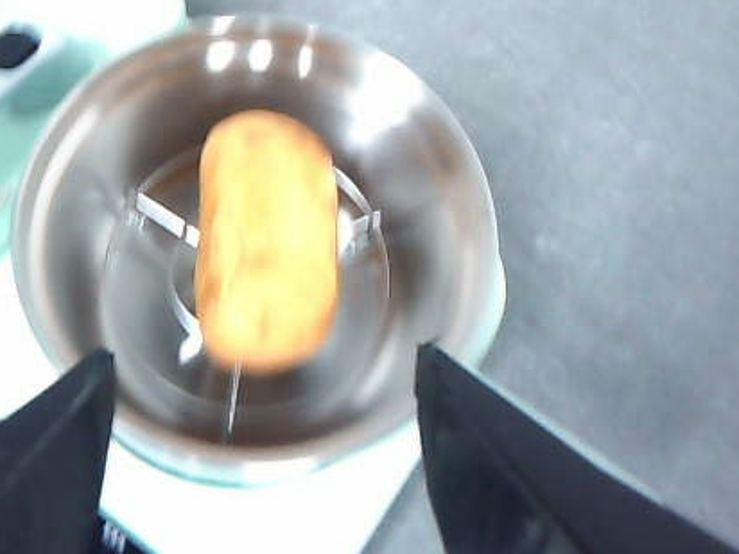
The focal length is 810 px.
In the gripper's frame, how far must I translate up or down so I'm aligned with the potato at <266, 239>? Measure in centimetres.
3.9 centimetres down.
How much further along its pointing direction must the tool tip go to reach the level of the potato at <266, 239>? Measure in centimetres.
13.1 centimetres.
